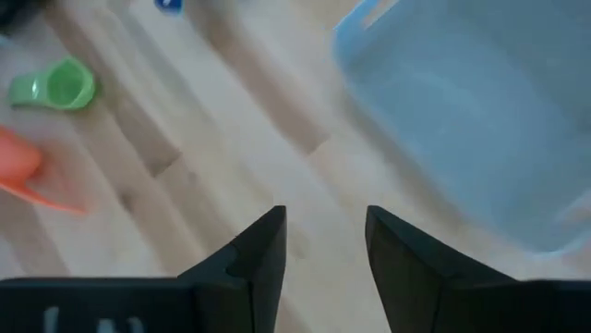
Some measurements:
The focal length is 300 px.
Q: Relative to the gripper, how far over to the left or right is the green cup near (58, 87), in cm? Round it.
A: 27 cm left
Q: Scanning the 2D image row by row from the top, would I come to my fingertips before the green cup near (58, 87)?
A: No
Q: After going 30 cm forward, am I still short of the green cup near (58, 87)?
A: No
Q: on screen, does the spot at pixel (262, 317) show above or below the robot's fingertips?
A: Below
